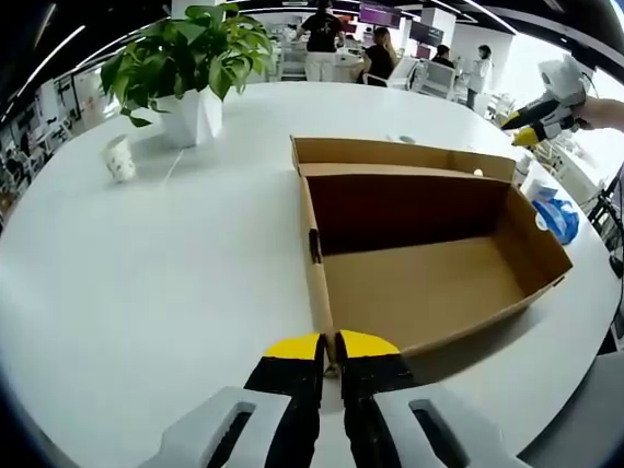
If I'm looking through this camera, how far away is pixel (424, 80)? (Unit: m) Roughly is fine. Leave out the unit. 2.3
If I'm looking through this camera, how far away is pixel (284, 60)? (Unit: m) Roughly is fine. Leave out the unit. 2.4
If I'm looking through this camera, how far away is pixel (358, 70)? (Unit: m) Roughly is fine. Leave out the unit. 2.4
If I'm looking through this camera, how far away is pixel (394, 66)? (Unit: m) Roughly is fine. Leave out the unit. 1.9
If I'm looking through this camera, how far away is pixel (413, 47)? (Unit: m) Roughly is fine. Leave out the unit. 2.5
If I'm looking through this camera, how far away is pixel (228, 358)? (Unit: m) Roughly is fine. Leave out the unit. 0.2
